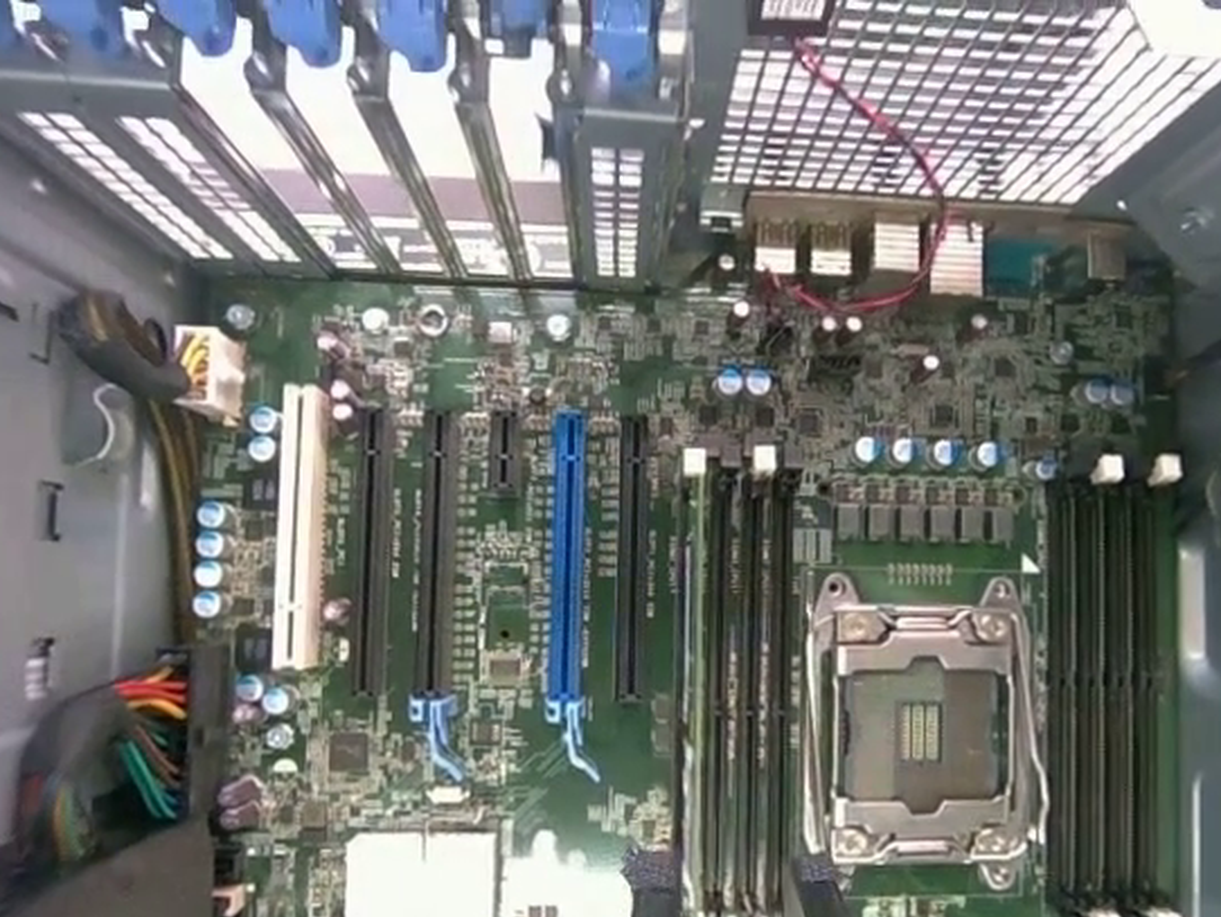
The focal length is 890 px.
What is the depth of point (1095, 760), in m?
0.294
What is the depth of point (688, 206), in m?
0.272
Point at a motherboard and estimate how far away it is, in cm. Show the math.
Position in the image: (740, 584)
Endpoints: (238, 666), (1172, 659)
Apparent span = √((1172 − 238)² + (666 − 659)²) = 934 px
Real span ≈ 30.7 cm
Distance from the camera = focal length × real span ÷ apparent span = 890 × 30.7 ÷ 934 = 29.3 cm
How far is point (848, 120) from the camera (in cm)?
22.2
